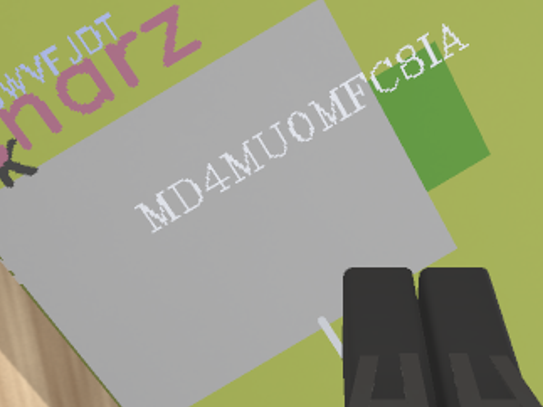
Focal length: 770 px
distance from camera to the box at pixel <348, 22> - 11.5 centimetres
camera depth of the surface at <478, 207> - 13.0 centimetres
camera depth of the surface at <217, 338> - 13.2 centimetres
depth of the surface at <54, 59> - 11.1 centimetres
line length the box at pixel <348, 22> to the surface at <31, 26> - 4.6 centimetres
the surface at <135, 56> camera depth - 11.2 centimetres
